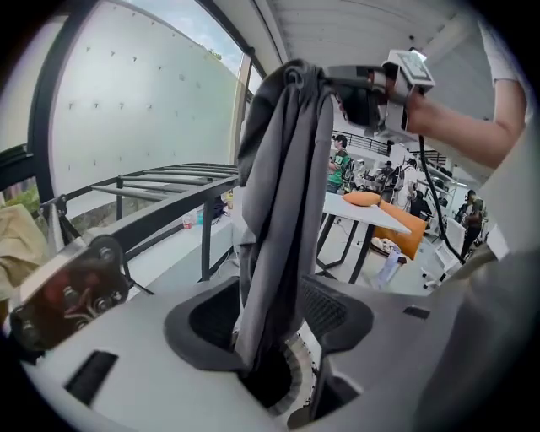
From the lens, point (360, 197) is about 91.1 cm away.
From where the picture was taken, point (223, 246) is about 116.4 cm away.
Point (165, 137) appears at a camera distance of 67.3 cm.
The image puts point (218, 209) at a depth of 126.4 cm.
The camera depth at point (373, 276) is 109.4 cm.
